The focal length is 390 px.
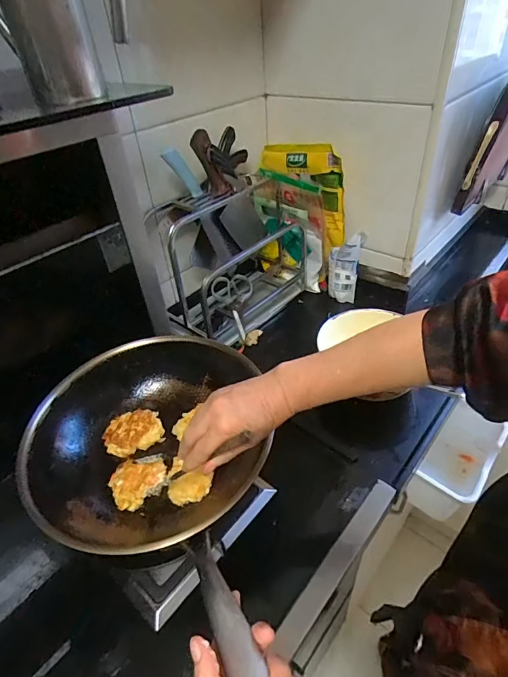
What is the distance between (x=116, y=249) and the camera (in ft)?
2.096

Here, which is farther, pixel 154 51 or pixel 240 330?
pixel 154 51

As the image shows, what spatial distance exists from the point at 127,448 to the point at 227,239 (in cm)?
47.3

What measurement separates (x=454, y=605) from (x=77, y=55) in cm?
58.7

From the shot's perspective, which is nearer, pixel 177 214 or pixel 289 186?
pixel 177 214

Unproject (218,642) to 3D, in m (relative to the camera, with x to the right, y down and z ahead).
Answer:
(-0.029, 0.249, 0.323)

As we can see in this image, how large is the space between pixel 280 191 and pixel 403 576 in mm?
1151

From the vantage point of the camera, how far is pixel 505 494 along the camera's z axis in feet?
0.948

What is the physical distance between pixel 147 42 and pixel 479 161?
90.2cm

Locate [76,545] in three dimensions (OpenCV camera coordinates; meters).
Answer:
(-0.187, 0.218, 0.414)

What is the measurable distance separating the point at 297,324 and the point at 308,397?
55.7 centimetres

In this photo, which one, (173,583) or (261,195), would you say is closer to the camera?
(173,583)

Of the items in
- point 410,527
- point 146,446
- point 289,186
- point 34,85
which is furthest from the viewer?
point 410,527

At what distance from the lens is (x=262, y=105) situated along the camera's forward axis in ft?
3.011

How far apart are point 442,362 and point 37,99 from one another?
497mm

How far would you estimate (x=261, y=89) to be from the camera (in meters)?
1.142

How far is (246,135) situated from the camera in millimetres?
985

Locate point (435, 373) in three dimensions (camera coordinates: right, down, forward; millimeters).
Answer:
(177, 34, 385)

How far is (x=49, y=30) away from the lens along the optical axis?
38.5 cm

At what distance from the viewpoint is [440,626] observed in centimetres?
26.0

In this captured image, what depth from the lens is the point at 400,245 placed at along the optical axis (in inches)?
34.59

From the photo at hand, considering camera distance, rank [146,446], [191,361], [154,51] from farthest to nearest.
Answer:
[154,51], [191,361], [146,446]

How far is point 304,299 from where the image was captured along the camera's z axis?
945 millimetres
